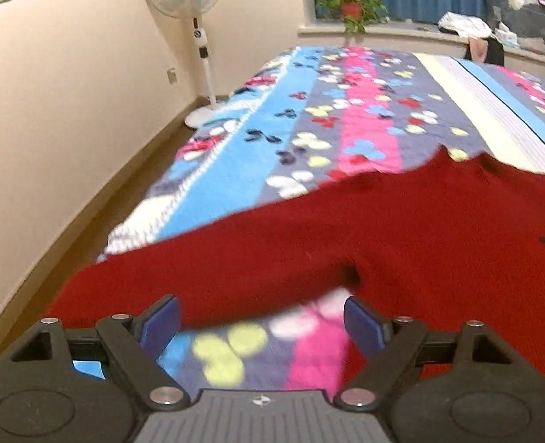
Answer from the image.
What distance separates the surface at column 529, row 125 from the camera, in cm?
63.9
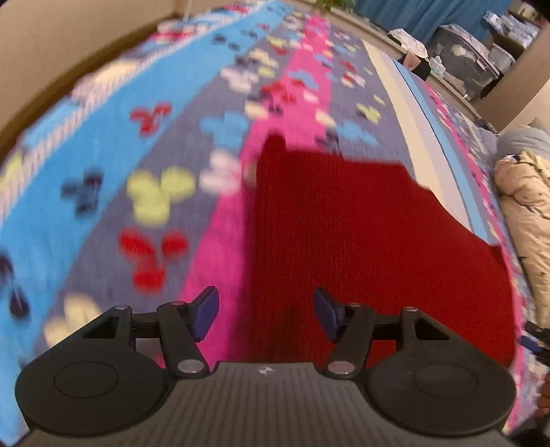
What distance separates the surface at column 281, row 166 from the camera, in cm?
26.5
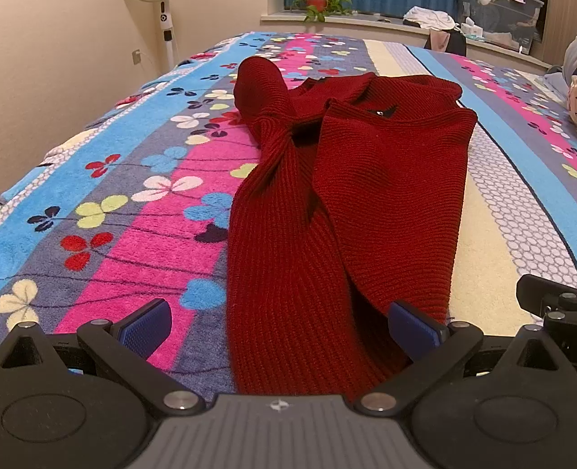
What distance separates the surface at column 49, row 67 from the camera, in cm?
110.6
